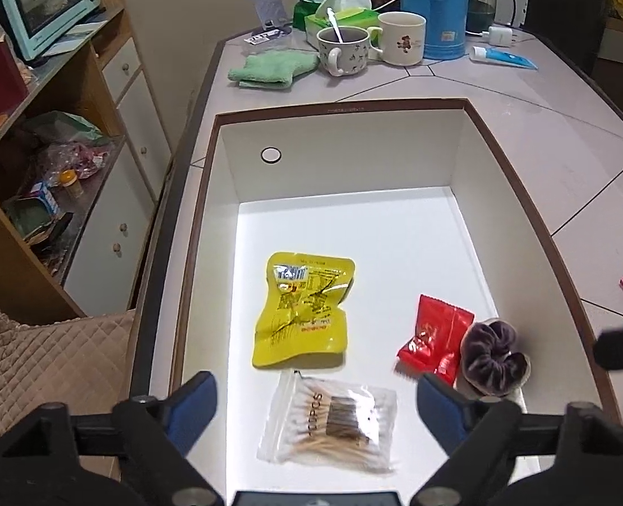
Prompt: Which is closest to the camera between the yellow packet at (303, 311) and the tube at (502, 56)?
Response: the yellow packet

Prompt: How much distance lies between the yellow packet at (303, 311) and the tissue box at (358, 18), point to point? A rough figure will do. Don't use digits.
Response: five hundred ninety-one millimetres

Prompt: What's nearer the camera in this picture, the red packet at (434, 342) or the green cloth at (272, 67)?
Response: the red packet

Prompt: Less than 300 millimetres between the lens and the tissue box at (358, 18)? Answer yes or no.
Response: no

